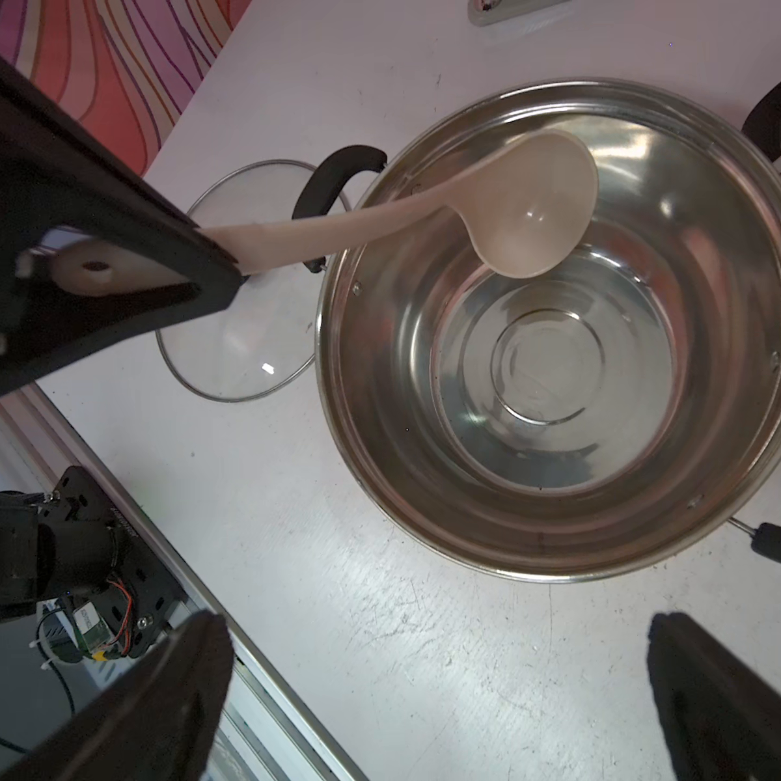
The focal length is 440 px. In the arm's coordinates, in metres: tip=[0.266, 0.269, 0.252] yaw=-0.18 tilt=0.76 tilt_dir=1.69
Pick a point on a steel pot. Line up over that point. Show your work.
Steel pot: pixel (561, 418)
Going straight down, the gripper lands at: (520, 569)
Gap right in the image: about 0.021 m
Gap up in the image: about 0.091 m
Image right, in the arm's axes = (cos(yaw), sin(yaw)) = (cos(-0.18), sin(-0.18)) = (0.984, -0.179)
Image up, in the arm's axes = (-sin(yaw), cos(yaw)) = (0.179, 0.984)
Move = gap right * image right + gap up * image up = 0.021 * (0.984, -0.179) + 0.091 * (0.179, 0.984) = (0.037, 0.086) m
Target = tip + move = (0.266, 0.269) + (0.037, 0.086) = (0.303, 0.355) m
Length of the move = sqrt(0.037^2 + 0.086^2) = 0.094 m
Lined up before the move (within 0.02 m)? 0.094 >= 0.02, so no
